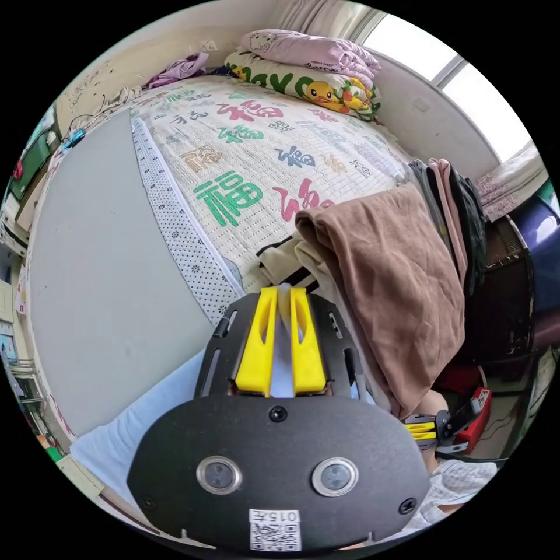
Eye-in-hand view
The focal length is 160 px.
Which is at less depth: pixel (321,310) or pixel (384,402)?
Pixel (321,310).

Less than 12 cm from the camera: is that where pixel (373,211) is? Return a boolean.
False

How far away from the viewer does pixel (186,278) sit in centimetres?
17.3 cm.

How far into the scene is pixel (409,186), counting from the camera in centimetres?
21.2 cm.

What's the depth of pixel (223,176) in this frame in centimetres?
23.1 cm.

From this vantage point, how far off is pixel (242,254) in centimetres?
20.8 cm.

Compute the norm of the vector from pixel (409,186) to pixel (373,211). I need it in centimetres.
16.7 cm.

